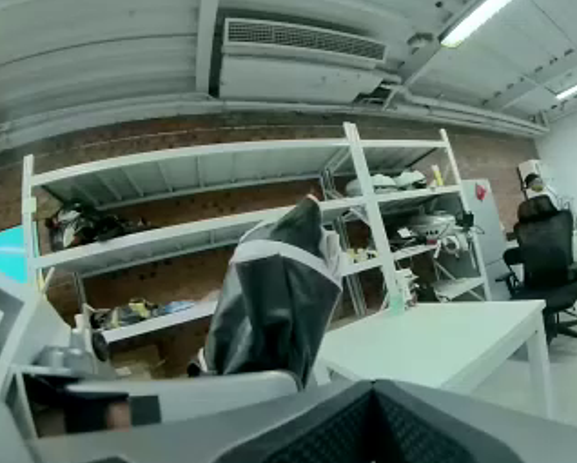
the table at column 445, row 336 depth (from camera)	67 cm
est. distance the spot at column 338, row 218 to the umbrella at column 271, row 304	221 cm
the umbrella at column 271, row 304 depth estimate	13 cm
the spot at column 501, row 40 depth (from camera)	194 cm
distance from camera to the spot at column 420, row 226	204 cm
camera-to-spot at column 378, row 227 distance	173 cm
